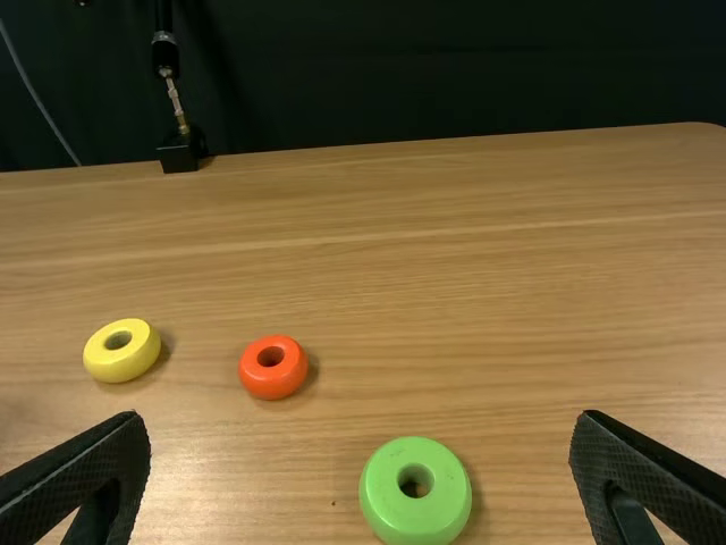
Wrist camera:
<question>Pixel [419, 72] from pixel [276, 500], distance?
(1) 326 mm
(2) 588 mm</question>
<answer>(2) 588 mm</answer>
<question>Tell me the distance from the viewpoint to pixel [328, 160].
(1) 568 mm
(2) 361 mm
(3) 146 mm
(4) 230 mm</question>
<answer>(1) 568 mm</answer>
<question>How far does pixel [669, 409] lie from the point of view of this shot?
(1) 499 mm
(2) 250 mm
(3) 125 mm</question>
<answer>(2) 250 mm</answer>
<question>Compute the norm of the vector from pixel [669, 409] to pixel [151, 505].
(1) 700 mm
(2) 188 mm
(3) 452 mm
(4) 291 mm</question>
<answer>(4) 291 mm</answer>
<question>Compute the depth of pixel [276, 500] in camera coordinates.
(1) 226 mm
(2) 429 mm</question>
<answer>(1) 226 mm</answer>
